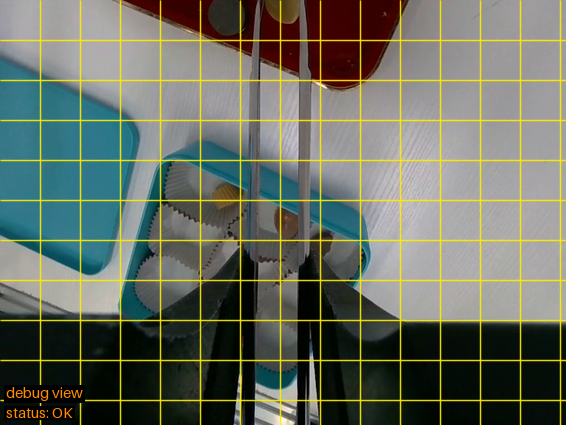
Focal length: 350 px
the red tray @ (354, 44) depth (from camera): 265 mm
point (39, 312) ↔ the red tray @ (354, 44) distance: 474 mm
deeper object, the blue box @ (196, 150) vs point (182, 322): the blue box @ (196, 150)
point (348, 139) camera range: 294 mm
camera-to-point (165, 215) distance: 323 mm
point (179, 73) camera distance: 294 mm
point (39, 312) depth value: 432 mm
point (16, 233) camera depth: 384 mm
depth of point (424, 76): 267 mm
